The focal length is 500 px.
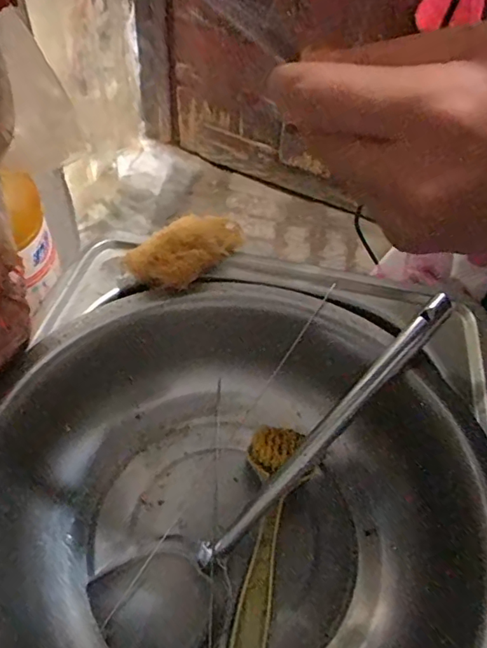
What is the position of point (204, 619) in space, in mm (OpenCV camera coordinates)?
(-27, 207, 337)

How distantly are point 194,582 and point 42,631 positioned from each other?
0.107 m

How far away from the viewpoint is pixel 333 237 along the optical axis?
1.547 m

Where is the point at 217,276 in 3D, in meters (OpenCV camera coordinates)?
(-0.024, -0.042, 0.446)

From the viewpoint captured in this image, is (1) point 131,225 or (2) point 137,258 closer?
(2) point 137,258

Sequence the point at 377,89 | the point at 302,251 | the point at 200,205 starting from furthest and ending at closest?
the point at 200,205 → the point at 302,251 → the point at 377,89

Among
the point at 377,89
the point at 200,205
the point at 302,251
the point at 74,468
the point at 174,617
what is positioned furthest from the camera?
the point at 200,205

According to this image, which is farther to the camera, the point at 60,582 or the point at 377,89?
the point at 60,582

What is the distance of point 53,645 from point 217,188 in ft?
5.198

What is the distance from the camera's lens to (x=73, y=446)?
39.7 centimetres

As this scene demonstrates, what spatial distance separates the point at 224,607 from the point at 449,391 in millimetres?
238

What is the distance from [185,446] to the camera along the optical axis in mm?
433

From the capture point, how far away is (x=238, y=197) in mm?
1717

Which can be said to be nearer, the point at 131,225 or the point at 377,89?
the point at 377,89

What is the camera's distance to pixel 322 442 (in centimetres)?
36.5

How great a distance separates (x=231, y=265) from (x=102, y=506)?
0.236m

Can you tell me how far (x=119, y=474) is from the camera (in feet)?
1.346

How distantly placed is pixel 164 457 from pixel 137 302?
5.36 inches

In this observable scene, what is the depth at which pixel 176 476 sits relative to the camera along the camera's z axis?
415 millimetres

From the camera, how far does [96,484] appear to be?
40.0 cm

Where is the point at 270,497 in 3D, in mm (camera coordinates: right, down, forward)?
(20, 129, 362)

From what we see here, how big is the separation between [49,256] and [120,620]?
0.335m

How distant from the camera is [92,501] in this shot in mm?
391
